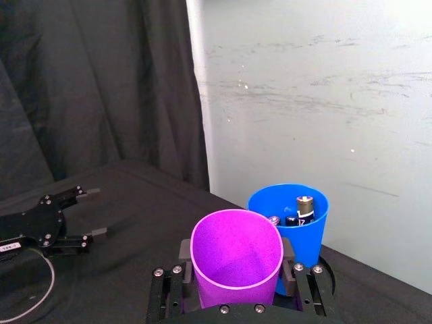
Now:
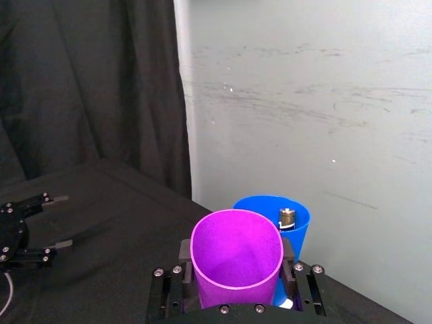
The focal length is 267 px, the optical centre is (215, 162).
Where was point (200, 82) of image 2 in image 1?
[215, 81]
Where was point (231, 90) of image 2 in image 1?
[246, 87]
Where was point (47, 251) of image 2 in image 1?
[85, 238]
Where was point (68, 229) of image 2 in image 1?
[97, 225]
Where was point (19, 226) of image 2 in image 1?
[58, 216]
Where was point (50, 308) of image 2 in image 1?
[87, 294]
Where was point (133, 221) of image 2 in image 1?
[158, 215]
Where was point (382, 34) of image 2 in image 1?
[397, 20]
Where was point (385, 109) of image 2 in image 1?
[403, 94]
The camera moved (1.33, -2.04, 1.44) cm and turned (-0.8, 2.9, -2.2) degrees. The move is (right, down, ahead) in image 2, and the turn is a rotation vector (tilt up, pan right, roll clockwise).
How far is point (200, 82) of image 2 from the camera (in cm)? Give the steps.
In image 1: (215, 81)
Lens distortion: small
With the camera's turn undone = (215, 81) rotated by (0.8, -2.9, 2.2) degrees = (205, 77)
Parallax in x = 205 − 200 = 5 px, too small to triangulate
Depth by eye ≈ 86.5 cm
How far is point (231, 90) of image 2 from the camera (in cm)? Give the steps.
In image 1: (246, 87)
Lens distortion: small
With the camera's turn undone = (246, 87) rotated by (0.8, -2.9, 2.2) degrees = (235, 84)
Parallax in y = 84 − 90 = -6 px, too small to triangulate
Depth by eye ≈ 78.4 cm
